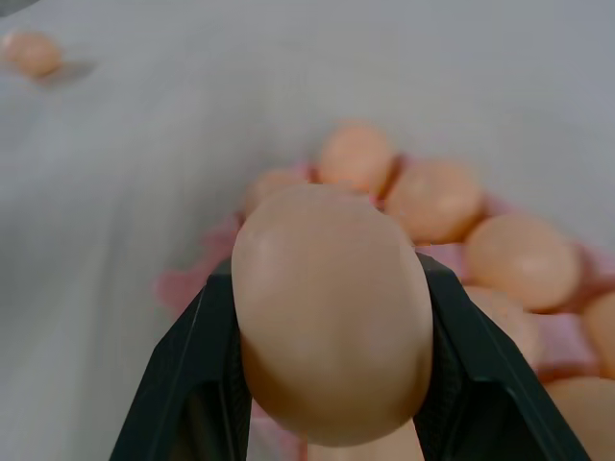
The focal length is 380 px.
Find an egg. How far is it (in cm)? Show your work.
Position in the image: (332, 292)
Edges: (239, 326), (429, 302)
Size in the image = √((429 - 239)² + (326 - 302)²) = 192 px
True size ≈ 3.4 cm
Distance from the camera = focal length · true size / size in the image = 380 · 3.4 / 192 = 6.7 cm
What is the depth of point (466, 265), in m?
0.156
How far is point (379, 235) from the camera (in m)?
0.071
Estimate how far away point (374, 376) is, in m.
0.062
